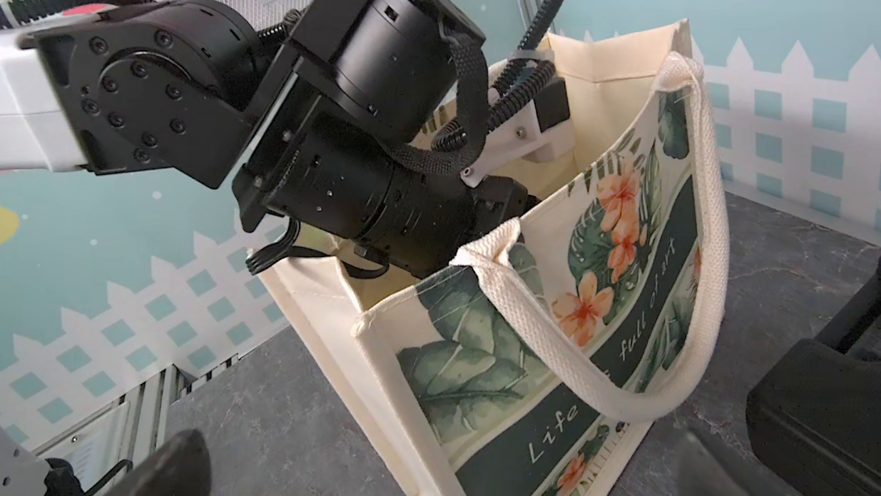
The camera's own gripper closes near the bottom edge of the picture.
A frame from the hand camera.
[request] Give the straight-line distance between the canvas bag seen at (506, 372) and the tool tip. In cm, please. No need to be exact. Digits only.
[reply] 16
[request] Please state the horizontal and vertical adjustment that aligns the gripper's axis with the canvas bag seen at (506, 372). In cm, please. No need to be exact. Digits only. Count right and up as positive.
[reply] 3, -10
